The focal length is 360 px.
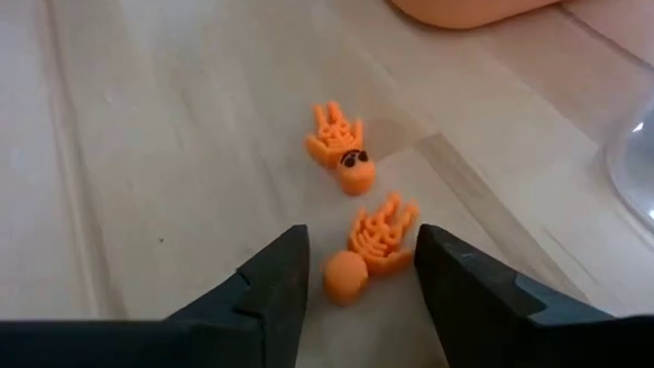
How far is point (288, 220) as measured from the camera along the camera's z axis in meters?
0.117

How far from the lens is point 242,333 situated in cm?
5.0

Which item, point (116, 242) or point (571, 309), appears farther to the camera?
point (116, 242)

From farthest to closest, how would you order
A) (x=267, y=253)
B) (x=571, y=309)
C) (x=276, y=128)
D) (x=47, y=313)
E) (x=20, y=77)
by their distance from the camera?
(x=20, y=77), (x=276, y=128), (x=47, y=313), (x=267, y=253), (x=571, y=309)

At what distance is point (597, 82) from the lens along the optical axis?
139 mm

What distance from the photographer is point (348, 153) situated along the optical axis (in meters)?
0.116

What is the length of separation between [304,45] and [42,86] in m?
0.112

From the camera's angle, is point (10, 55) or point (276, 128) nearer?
point (276, 128)

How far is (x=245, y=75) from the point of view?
0.152 m

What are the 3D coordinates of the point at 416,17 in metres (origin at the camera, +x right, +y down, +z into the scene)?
(0.039, -0.072, 0.156)

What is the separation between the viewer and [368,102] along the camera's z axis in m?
0.141

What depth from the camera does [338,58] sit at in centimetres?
15.5

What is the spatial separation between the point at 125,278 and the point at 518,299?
10.5cm

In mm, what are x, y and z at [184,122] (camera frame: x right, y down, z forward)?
(-54, -23, 141)

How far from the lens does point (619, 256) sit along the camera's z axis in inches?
4.09

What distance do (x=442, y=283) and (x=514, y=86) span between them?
0.094 metres

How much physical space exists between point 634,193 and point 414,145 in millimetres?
70

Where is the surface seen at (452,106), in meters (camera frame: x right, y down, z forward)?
(0.048, -0.030, 0.138)

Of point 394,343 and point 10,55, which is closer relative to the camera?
point 394,343

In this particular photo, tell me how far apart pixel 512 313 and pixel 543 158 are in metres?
0.082

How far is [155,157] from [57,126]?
0.046m

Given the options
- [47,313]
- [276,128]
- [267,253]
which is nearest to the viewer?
[267,253]

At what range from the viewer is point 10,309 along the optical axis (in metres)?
0.107
